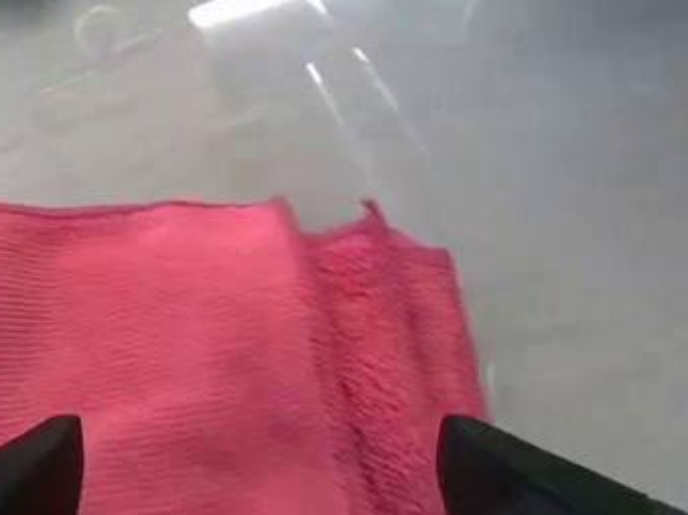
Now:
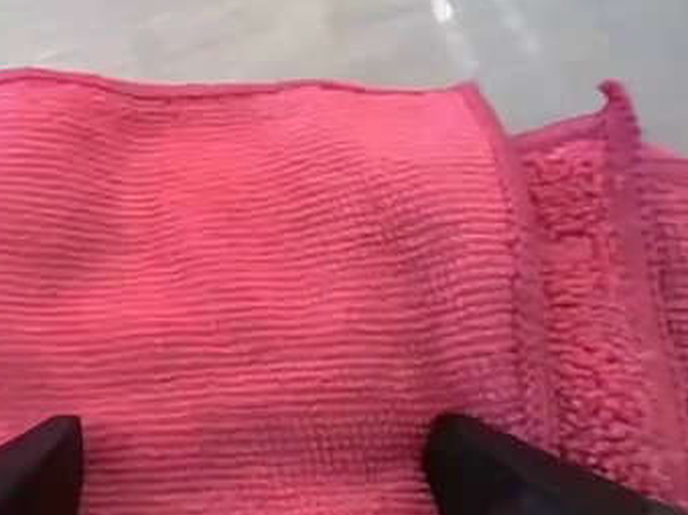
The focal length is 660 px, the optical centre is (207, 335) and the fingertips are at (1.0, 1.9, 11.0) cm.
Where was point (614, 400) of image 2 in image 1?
[386, 395]
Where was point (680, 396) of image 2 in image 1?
[425, 392]
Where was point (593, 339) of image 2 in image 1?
[370, 359]
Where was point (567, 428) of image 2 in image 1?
[360, 416]
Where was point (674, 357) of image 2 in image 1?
[419, 370]
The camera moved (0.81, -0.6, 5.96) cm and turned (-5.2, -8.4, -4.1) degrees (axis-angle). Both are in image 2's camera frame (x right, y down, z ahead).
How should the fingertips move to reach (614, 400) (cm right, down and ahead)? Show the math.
Match in image 1: (386, 395)
Lens distortion: small
With the camera's turn undone = (386, 395) rotated by (5.2, 8.4, 4.1) degrees = (491, 353)
Parallax in x = 491 - 614 = -123 px
Pixels from centre = 491 - 207 = 284 px
Depth = (focal length * move right - pixels from centre * move ahead) / parallax = (660 * 0.81 - 284 * 5.96) / (-123) = (534.6 - 1692.64) / (-123) = -1158.04 / (-123) = 9.4 cm
Right of the camera = (x - centre x) * depth / focal length = (614 - 207) * 9.4 / 660 = 5.8 cm
Down from the camera = (y - centre y) * depth / focal length = (400 - 335) * 9.4 / 660 = 0.9 cm
Offset = (right, down, depth) - fingertips = (5.8, 0.9, 9.4) - (1.0, 1.9, 11.0) = (4.8, -1.0, -1.6) cm
Between the fingers? maybe
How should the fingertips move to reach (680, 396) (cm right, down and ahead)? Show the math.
Match in image 1: (425, 392)
Lens distortion: small
With the camera's turn undone = (425, 392) rotated by (5.2, 8.4, 4.1) degrees = (534, 353)
Parallax in x = 534 - 680 = -146 px
Pixels from centre = 534 - 207 = 327 px
Depth = (focal length * move right - pixels from centre * move ahead) / parallax = (660 * 0.81 - 327 * 5.96) / (-146) = (534.6 - 1948.92) / (-146) = -1414.32 / (-146) = 9.7 cm
Right of the camera = (x - centre x) * depth / focal length = (680 - 207) * 9.7 / 660 = 7.0 cm
Down from the camera = (y - centre y) * depth / focal length = (396 - 335) * 9.7 / 660 = 0.9 cm
Offset = (right, down, depth) - fingertips = (7.0, 0.9, 9.7) - (1.0, 1.9, 11.0) = (6.0, -1.0, -1.3) cm
Between the fingers? no
